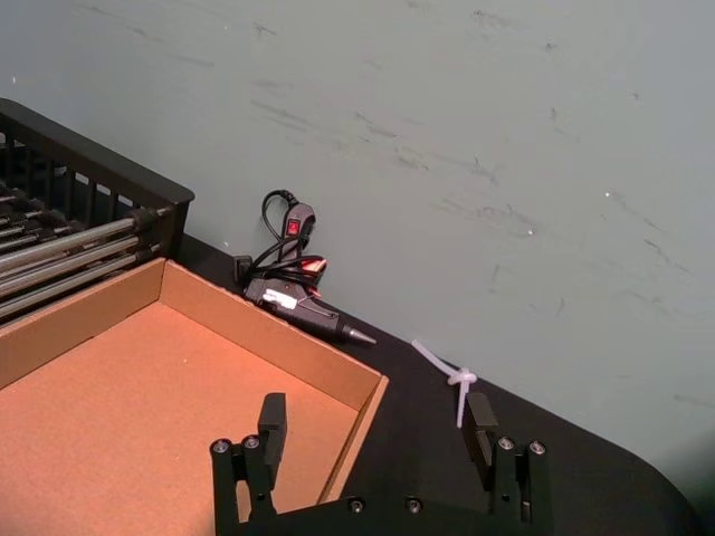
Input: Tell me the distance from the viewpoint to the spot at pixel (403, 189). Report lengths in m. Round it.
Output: 0.38m
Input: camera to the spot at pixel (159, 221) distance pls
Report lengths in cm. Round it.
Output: 33cm
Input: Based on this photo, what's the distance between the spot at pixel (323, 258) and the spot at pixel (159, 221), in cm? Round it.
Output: 14cm
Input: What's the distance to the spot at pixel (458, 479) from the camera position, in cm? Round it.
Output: 31cm
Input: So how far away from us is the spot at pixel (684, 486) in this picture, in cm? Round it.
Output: 39cm
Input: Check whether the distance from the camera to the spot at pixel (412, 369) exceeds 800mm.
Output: no
